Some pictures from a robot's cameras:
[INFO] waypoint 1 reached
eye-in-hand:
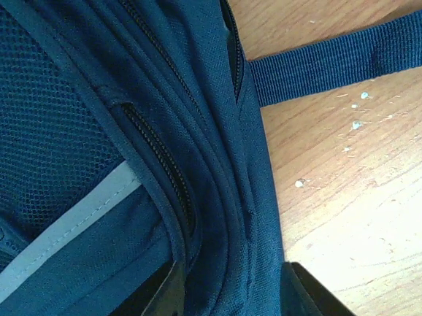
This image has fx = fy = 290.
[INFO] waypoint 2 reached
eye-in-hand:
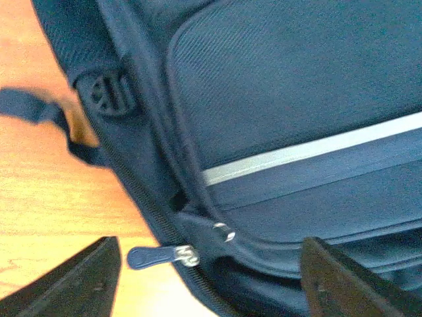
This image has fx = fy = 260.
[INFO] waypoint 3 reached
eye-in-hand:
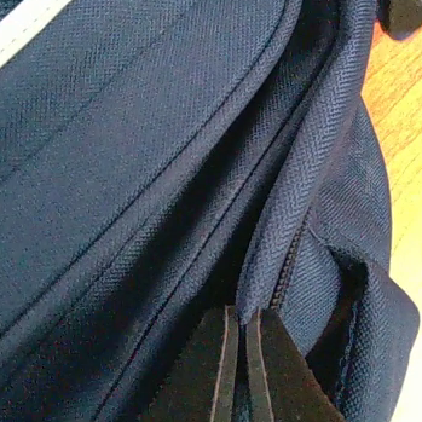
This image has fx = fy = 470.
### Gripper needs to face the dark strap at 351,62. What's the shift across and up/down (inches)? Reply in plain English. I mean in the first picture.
Roughly 2.3 in to the right and 2.5 in up.

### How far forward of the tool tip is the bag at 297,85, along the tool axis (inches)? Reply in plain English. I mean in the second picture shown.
Approximately 4.3 in.

